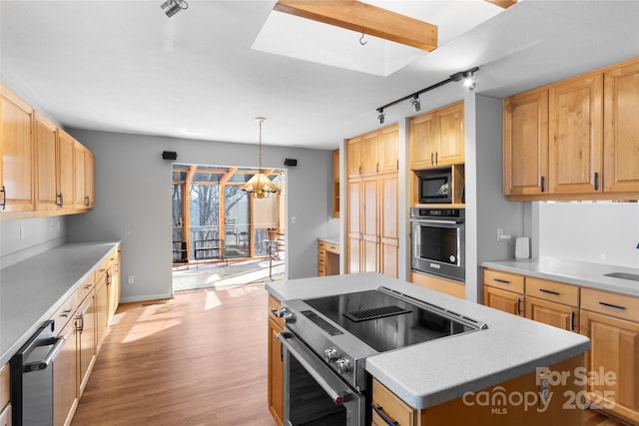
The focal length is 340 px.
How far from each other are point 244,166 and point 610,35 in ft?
15.4

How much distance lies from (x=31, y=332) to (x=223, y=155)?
14.1ft

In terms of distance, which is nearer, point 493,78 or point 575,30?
point 575,30

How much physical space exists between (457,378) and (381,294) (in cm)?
98

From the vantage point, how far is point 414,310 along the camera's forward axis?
1.69 meters

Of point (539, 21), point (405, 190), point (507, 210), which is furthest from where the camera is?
point (405, 190)

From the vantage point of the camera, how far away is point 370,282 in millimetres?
2291

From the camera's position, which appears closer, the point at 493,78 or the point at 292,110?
the point at 493,78

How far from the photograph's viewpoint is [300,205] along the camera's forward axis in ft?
20.3

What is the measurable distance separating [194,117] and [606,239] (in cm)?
736

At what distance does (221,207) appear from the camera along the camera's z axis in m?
8.87

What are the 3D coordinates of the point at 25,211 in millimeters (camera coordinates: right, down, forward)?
(-2029, -14, 2373)

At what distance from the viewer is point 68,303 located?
2.06 m

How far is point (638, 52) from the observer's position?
2.26 m

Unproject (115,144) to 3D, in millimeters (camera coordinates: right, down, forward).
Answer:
(-2868, -968, 4832)

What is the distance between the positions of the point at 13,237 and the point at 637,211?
8.86 metres

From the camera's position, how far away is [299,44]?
2.38m

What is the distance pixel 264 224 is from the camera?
941 centimetres

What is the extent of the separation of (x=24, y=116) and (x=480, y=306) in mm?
3120

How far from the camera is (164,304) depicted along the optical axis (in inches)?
192

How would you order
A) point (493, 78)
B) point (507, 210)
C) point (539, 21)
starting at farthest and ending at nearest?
1. point (507, 210)
2. point (493, 78)
3. point (539, 21)

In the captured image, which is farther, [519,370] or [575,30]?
[575,30]

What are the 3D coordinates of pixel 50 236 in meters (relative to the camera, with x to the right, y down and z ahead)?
(-3.07, 0.27, 3.92)
